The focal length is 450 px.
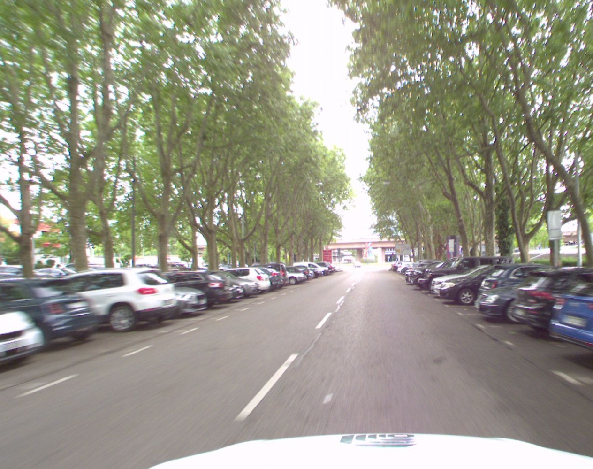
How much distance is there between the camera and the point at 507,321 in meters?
10.7

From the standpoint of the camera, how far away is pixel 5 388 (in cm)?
696

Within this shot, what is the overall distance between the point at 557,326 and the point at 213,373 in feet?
17.4

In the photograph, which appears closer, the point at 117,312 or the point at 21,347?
the point at 21,347

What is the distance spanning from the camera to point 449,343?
8.19m

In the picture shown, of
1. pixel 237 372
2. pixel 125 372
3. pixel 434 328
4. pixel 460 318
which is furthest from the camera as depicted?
pixel 460 318

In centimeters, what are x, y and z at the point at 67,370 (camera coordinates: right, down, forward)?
(-356, 217, 788)

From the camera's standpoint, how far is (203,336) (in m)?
10.6

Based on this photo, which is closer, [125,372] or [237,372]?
[237,372]

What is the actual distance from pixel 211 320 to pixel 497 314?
816cm

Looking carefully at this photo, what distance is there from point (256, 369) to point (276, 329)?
4271 millimetres

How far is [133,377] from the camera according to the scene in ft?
22.8

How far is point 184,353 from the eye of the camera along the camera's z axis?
8.57 meters

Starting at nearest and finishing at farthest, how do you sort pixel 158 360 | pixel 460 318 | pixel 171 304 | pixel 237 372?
pixel 237 372 < pixel 158 360 < pixel 460 318 < pixel 171 304

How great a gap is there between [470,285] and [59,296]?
1205 cm

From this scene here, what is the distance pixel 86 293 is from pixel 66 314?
2.47 m

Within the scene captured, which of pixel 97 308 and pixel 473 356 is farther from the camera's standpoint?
pixel 97 308

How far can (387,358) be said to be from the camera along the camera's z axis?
278 inches

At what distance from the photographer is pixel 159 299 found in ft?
42.0

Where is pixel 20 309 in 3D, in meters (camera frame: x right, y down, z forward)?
(-5.39, 1.52, 10.12)

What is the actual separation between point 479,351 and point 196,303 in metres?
9.97

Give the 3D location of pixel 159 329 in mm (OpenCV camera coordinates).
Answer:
(-3472, 2501, 12596)

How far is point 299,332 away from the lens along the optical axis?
10287 mm
